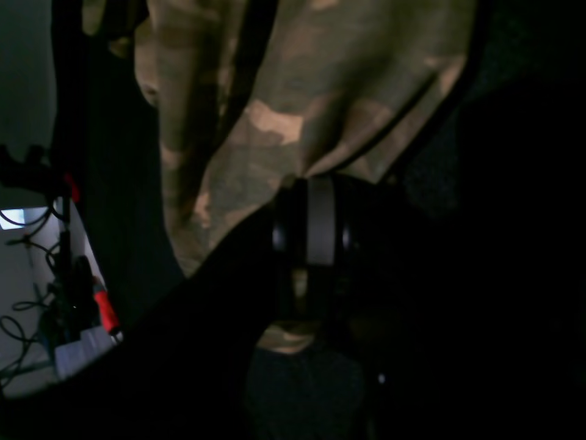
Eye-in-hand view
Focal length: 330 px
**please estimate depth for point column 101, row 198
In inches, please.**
16.6

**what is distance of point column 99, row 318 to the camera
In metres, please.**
0.532

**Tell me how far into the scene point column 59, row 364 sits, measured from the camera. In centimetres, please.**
47.6

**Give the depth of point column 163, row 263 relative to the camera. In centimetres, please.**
28.6

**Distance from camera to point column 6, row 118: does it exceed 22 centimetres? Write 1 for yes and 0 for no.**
1

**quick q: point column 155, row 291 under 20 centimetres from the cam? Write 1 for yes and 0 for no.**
0

